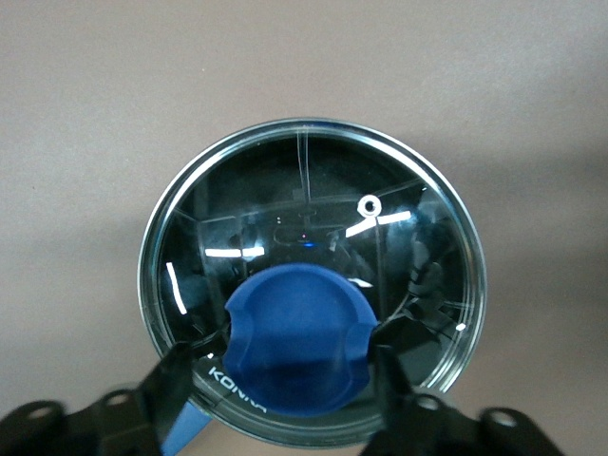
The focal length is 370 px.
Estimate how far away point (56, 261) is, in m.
0.280
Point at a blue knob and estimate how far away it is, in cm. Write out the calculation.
Position in the image: (299, 333)
Opposite edges: (288, 414), (309, 264)
Apparent span = sqrt((309 - 288)^2 + (414 - 264)^2) = 151 px
Physical span: about 5.8 cm
Distance = focal length * physical span / apparent span = 370 * 5.8 / 151 = 14.2 cm
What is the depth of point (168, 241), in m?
0.184
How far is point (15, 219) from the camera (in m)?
0.276
